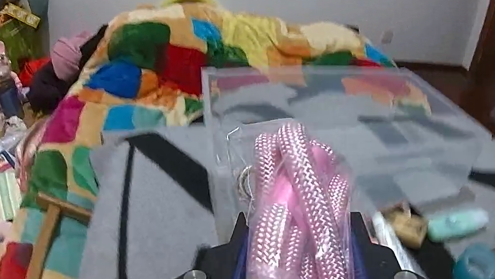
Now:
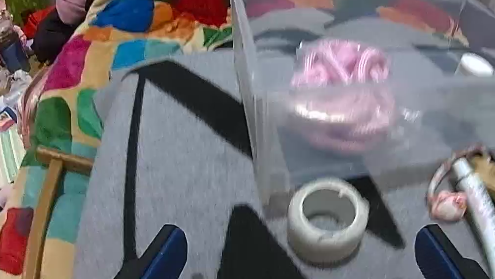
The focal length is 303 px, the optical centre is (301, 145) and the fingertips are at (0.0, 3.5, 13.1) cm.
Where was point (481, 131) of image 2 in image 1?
[408, 189]
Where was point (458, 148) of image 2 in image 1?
[381, 205]
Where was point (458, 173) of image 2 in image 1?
[375, 227]
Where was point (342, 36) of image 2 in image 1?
[297, 114]
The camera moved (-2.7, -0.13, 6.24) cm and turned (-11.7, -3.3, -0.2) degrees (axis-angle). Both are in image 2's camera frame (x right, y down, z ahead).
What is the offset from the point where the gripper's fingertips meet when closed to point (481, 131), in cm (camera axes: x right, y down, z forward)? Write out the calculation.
In image 1: (408, 189)
Lens distortion: too large to triangulate
Depth ~ 18.5 cm
Right of the camera ~ 12.6 cm
Down from the camera ~ -1.0 cm
From the fingertips = (right, down, depth) - fingertips = (12.6, -1.0, 18.5) - (0.0, 3.5, 13.1) = (12.6, -4.5, 5.4) cm
Between the fingers? no
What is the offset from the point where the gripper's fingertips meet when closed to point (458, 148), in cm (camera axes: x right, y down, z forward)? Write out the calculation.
In image 1: (381, 205)
Lens distortion: too large to triangulate
Depth ~ 19.3 cm
Right of the camera ~ 11.0 cm
Down from the camera ~ 0.2 cm
From the fingertips = (right, down, depth) - fingertips = (11.0, 0.2, 19.3) - (0.0, 3.5, 13.1) = (11.0, -3.3, 6.2) cm
Between the fingers? no
